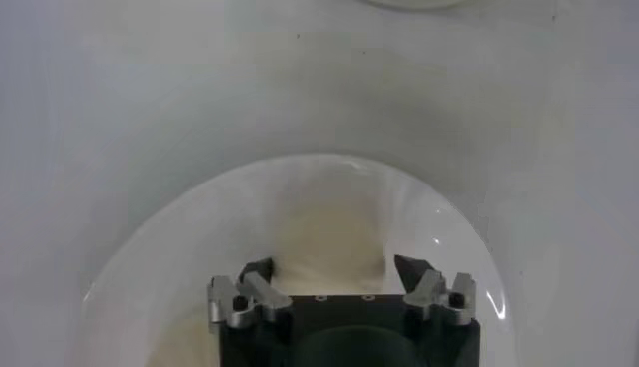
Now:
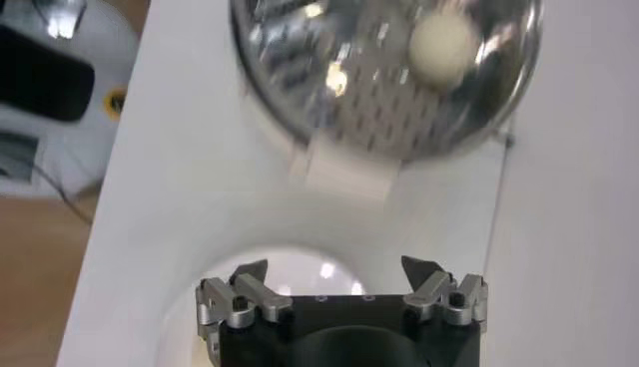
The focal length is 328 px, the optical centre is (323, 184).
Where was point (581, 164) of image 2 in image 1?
out of view
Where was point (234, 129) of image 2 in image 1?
out of view
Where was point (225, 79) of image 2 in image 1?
out of view
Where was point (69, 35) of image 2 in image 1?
out of view
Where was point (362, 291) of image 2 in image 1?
[475, 239]
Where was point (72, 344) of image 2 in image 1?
out of view
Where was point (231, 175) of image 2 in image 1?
[194, 23]
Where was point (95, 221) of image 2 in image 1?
out of view
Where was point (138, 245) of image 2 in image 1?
[5, 175]
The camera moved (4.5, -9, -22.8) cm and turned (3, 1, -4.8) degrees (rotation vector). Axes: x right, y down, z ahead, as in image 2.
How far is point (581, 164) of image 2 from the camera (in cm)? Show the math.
Match in image 1: out of view, so can't triangulate
Depth ≈ 53.4 cm
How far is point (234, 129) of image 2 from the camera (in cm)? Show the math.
Match in image 1: out of view, so can't triangulate
Depth ≈ 45.2 cm
